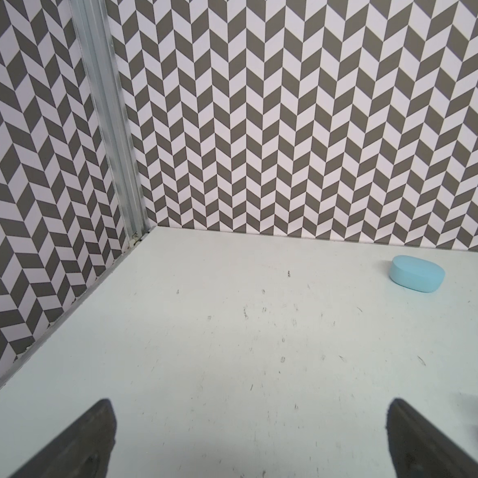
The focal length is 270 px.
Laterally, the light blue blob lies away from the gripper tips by 21.6 cm right.
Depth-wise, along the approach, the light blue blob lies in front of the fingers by 22.6 cm.
